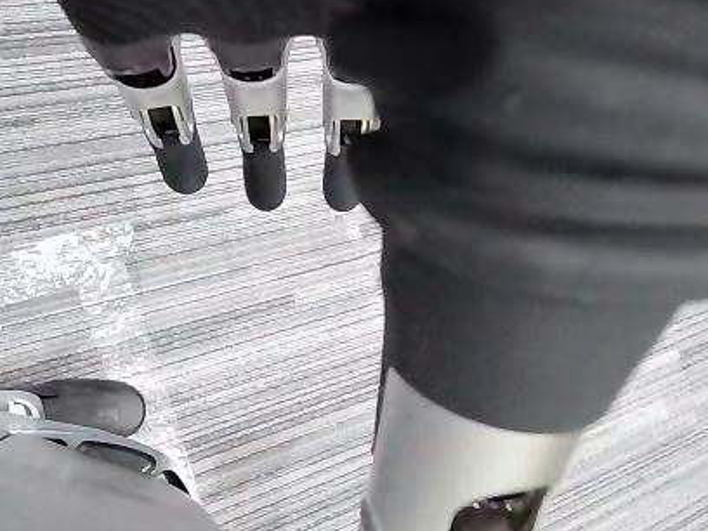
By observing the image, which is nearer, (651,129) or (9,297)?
(651,129)

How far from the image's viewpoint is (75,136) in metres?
0.535

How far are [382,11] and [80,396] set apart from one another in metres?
0.512

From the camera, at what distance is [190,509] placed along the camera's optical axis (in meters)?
0.196

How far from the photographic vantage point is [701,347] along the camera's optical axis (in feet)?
2.672

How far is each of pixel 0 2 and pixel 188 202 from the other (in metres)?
0.254

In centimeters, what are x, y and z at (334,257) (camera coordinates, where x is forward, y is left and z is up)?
(62.1, 2.4, 0.8)

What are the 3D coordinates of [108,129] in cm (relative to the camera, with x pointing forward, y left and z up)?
(54.8, 25.3, 13.9)

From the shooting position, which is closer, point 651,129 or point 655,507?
point 651,129

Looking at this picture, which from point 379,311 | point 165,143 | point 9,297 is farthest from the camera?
point 379,311

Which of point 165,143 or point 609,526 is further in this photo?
point 609,526

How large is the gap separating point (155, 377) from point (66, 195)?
0.203 meters

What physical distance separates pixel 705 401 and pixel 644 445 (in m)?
0.132

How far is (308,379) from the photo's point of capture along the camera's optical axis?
59.0 cm

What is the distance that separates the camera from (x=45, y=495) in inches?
6.23

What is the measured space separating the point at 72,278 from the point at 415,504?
20.75 inches

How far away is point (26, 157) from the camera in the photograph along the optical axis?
0.516m

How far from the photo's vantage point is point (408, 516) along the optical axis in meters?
0.077

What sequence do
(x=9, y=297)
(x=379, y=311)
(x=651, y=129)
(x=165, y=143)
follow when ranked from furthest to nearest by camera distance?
(x=379, y=311)
(x=9, y=297)
(x=165, y=143)
(x=651, y=129)

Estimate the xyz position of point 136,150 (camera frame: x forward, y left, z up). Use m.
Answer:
(0.555, 0.228, 0.119)

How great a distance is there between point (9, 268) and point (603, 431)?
0.752 metres

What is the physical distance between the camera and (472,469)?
7.0 cm

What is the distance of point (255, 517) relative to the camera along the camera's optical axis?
547 mm
